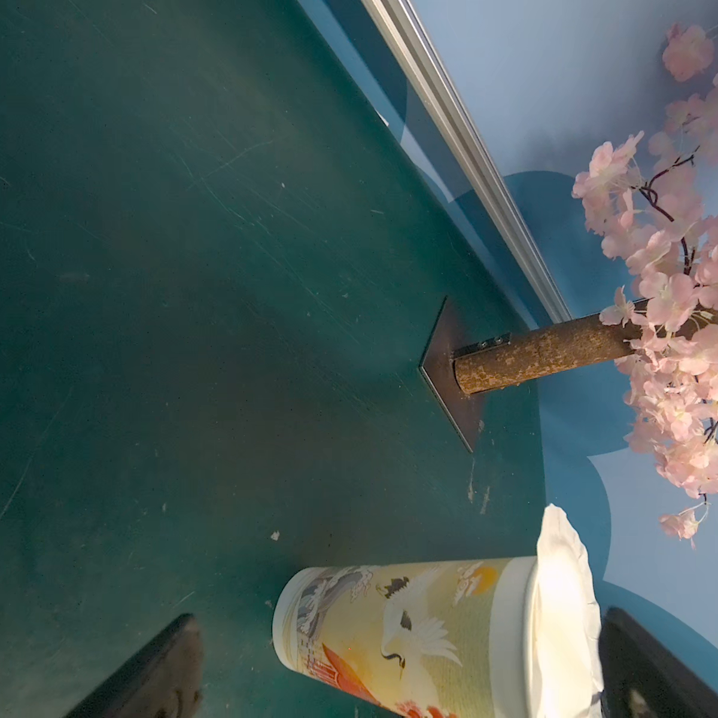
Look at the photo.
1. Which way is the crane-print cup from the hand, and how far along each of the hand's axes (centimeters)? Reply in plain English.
Estimate: 0.3 cm right, 9.8 cm down and 5.5 cm forward.
